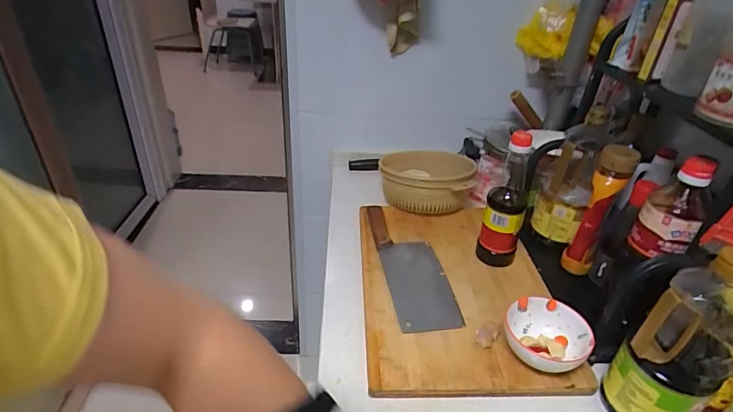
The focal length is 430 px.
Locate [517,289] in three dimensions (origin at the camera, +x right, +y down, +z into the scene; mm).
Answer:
(252, 138, 720)

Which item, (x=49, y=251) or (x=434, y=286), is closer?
(x=49, y=251)

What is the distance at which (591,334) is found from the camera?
574 millimetres

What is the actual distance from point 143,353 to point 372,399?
1.292ft

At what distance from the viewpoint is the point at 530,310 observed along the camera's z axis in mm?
637

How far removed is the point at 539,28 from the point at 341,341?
28.48 inches

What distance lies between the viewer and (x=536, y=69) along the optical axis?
0.957 metres

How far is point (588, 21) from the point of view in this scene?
853 millimetres

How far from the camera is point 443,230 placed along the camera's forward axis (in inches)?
33.94

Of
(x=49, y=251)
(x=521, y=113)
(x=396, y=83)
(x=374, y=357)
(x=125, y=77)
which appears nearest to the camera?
(x=49, y=251)

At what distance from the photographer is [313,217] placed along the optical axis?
1206 mm

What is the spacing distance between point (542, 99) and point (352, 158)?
1.522 ft

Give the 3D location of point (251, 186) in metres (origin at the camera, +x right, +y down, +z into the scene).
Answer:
(-0.657, -0.111, 2.478)

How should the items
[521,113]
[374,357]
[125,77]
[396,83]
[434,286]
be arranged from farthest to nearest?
[125,77], [396,83], [521,113], [434,286], [374,357]

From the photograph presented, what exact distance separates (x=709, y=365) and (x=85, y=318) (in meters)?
0.573

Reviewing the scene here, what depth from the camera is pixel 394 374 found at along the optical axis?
57.8cm

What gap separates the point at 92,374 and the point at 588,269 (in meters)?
0.724

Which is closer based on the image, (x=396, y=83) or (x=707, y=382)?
(x=707, y=382)

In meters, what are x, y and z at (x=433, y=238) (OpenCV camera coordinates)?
(0.130, 0.063, 0.841)

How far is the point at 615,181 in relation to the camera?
2.163ft

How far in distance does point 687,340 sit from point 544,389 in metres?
0.187

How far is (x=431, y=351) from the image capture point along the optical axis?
0.609 m

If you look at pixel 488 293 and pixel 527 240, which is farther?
pixel 527 240
